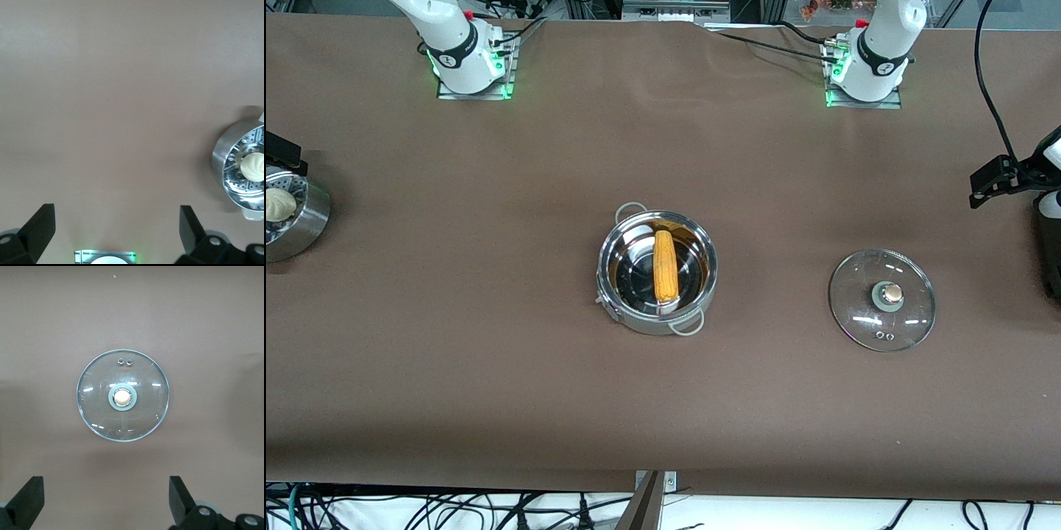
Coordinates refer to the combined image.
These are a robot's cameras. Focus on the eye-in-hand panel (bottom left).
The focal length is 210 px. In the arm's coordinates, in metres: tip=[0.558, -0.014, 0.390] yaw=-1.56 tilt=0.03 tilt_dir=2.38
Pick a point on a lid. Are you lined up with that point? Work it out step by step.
Lid: at (99, 395)
Going straight down, the gripper lands at: (119, 409)
Error right in the image ≈ -0.052 m
Error up in the image ≈ 0.033 m
Image right, in the arm's axes = (cos(yaw), sin(yaw)) = (cos(-1.56), sin(-1.56)) = (0.011, -1.000)
Image up, in the arm's axes = (-sin(yaw), cos(yaw)) = (1.000, 0.011)
Move = error right · image right + error up · image up = -0.052 · (0.011, -1.000) + 0.033 · (1.000, 0.011) = (0.032, 0.052) m
Target = tip + move = (0.558, -0.014) + (0.032, 0.052) = (0.590, 0.038) m
Distance to move = √(0.032² + 0.052²) = 0.061 m
Lined up (within 0.02 m)? 0.061 ≥ 0.02, so no
